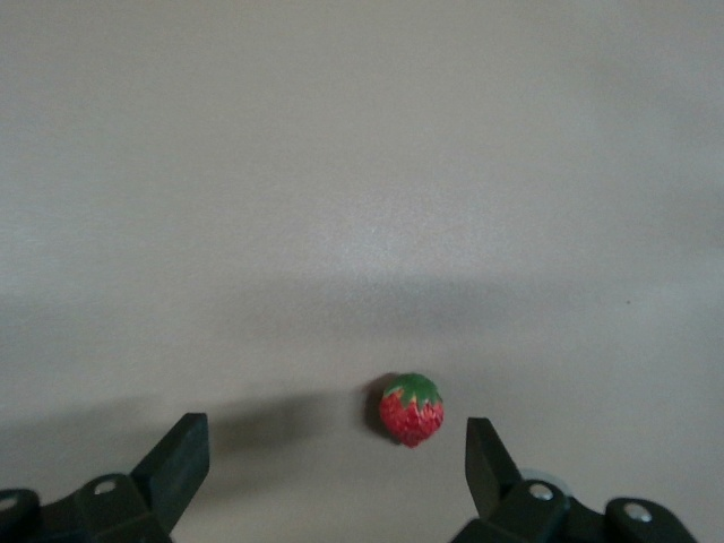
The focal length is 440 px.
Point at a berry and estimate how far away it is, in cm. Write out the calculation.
Location: (413, 410)
Edge pixels: (393, 381), (430, 437)
Span in the image = √((430 − 393)² + (437 − 381)²) = 67 px
Actual span ≈ 3.2 cm
Depth = focal length × actual span ÷ span in the image = 440 × 3.2 ÷ 67 = 21.0 cm
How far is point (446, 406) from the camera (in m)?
0.242
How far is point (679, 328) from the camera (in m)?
0.313
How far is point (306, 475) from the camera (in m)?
0.213
